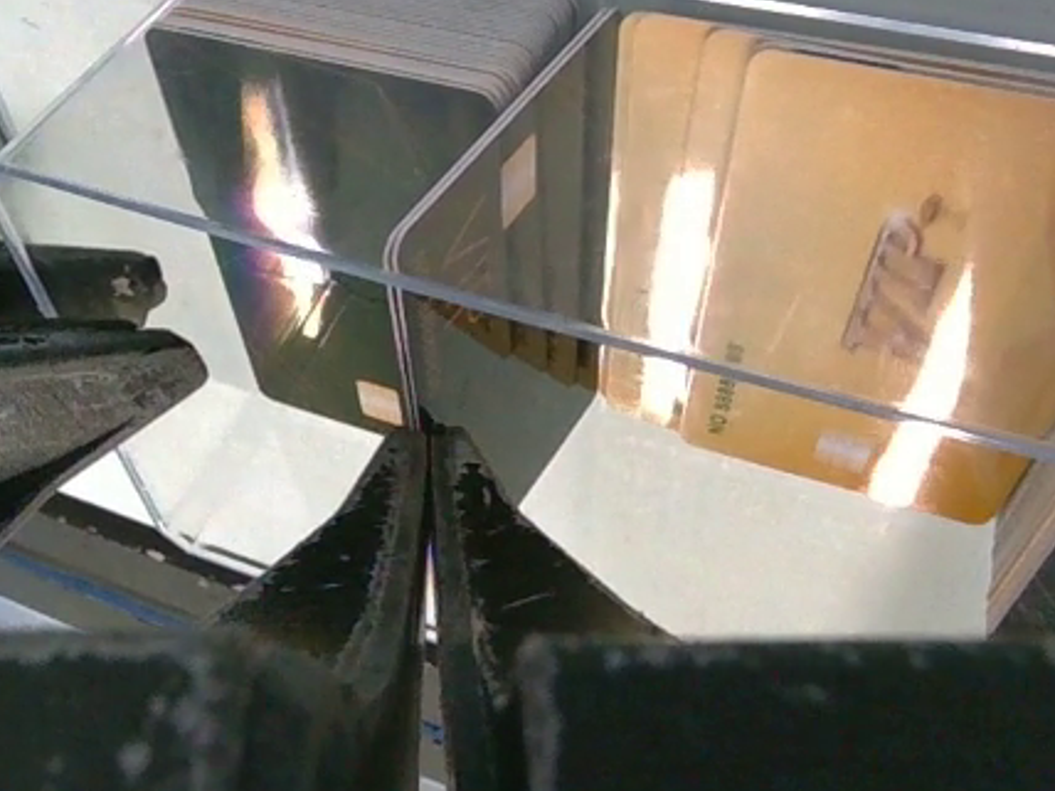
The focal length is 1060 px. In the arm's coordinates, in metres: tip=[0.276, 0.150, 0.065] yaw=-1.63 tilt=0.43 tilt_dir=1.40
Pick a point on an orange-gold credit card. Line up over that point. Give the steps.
Orange-gold credit card: pixel (950, 210)
Going straight down, the gripper lands at: (560, 207)
Offset right in the picture ≈ 0.055 m
Offset up in the picture ≈ 0.030 m
Picture right, in the arm's axes = (cos(yaw), sin(yaw)) = (cos(-1.63), sin(-1.63)) = (-0.059, -0.998)
Picture up, in the arm's axes = (-sin(yaw), cos(yaw)) = (0.998, -0.059)
Move = offset right × picture right + offset up × picture up = 0.055 × (-0.059, -0.998) + 0.030 × (0.998, -0.059) = (0.027, -0.057) m
New position = tip + move = (0.276, 0.150) + (0.027, -0.057) = (0.303, 0.093) m
Distance to move = √(0.027² + (-0.057)²) = 0.063 m
Already lined up (within 0.02 m)? 0.063 ≥ 0.02, so no
